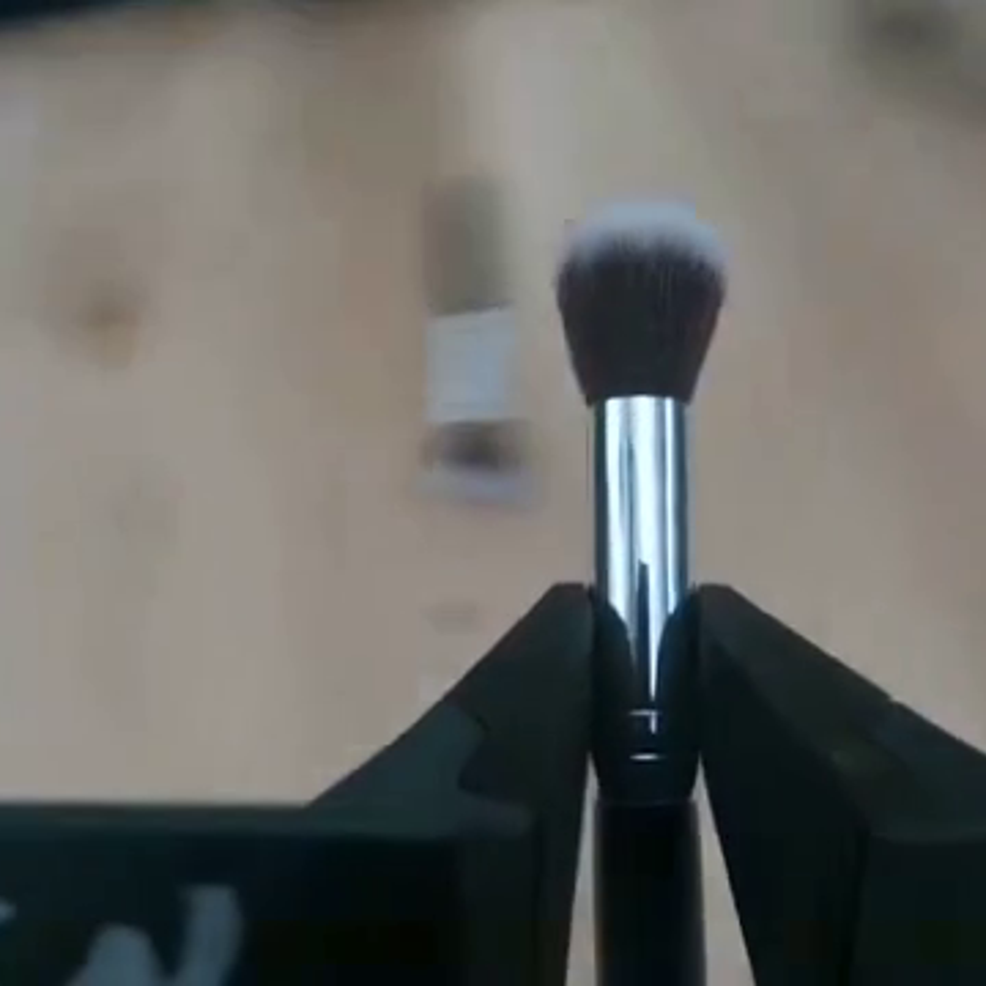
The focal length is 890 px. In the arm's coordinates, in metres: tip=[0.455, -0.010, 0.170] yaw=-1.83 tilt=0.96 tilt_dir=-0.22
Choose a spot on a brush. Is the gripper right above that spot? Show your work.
Brush: pixel (642, 412)
Spot straight below the gripper: (644, 643)
Error right in the image ≈ -0.001 m
Error up in the image ≈ 0.018 m
Image right, in the arm's axes = (cos(yaw), sin(yaw)) = (cos(-1.83), sin(-1.83)) = (-0.256, -0.967)
Image up, in the arm's axes = (-sin(yaw), cos(yaw)) = (0.967, -0.256)
Move = error right × image right + error up × image up = -0.001 × (-0.256, -0.967) + 0.018 × (0.967, -0.256) = (0.018, -0.004) m
Target = tip + move = (0.455, -0.010) + (0.018, -0.004) = (0.473, -0.014) m
Distance to move = √(0.018² + (-0.004)²) = 0.018 m
Lined up (within 0.02 m)? 0.018 < 0.02, so yes
